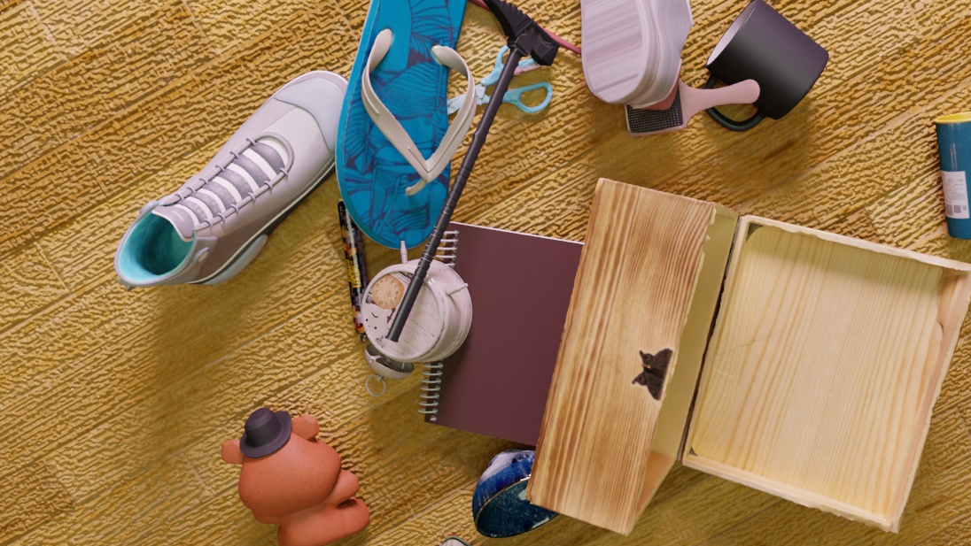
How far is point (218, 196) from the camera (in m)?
0.681
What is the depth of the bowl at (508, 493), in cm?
84.3
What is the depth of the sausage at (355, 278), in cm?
81.8
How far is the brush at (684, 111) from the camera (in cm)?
77.8
